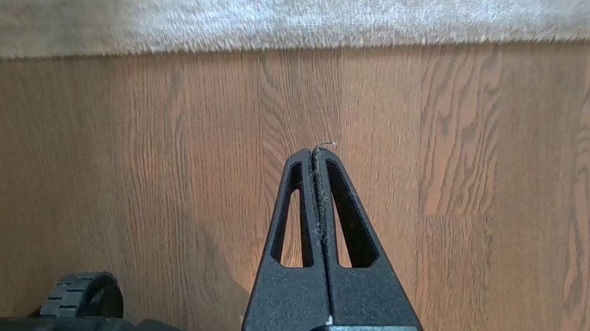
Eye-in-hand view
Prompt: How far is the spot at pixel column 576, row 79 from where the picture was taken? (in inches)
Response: About 21.3 in

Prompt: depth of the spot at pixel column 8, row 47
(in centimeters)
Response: About 52.1 cm

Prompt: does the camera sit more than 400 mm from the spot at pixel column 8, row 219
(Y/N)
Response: Y

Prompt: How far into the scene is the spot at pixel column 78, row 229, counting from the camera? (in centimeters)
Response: About 56.4 cm

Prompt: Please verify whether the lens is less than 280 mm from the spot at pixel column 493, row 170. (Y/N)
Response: N

